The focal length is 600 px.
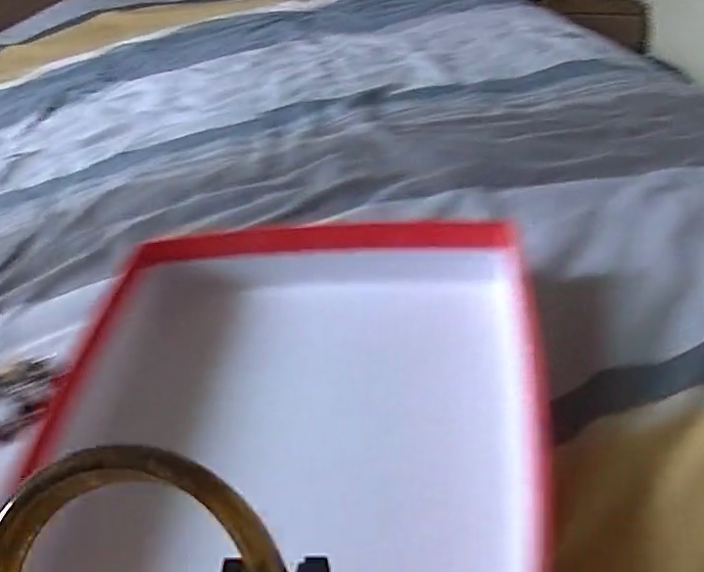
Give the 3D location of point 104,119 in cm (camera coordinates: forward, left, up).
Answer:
(72.0, 31.1, 22.9)

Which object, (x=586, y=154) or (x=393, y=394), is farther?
(x=586, y=154)

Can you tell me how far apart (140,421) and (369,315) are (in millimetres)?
128

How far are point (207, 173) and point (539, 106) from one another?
1.021 feet

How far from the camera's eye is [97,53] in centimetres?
110.8

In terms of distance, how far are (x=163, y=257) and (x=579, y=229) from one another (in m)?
0.248

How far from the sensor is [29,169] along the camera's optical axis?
0.622 meters

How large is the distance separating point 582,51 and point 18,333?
0.685 m

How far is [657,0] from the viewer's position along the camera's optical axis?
4.608 ft

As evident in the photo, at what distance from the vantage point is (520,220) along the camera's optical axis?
1.212 feet

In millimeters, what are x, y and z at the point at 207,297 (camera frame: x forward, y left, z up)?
(337, 82, -5)

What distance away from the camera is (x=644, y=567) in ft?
0.595

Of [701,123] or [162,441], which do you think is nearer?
[162,441]

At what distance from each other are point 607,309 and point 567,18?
147.1 centimetres

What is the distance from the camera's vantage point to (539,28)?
2.540 feet

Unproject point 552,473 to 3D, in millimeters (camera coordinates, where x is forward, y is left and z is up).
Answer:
(222, -81, -71)

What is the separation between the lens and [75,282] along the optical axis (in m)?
0.393

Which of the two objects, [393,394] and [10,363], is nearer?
[393,394]

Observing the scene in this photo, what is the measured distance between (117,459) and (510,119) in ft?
1.581

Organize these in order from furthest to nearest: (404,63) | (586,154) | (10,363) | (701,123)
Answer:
(404,63) → (701,123) → (586,154) → (10,363)

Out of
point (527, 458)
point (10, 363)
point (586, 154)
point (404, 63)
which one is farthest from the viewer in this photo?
point (404, 63)

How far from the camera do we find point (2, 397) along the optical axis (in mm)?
308

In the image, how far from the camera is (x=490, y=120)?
1.698 ft
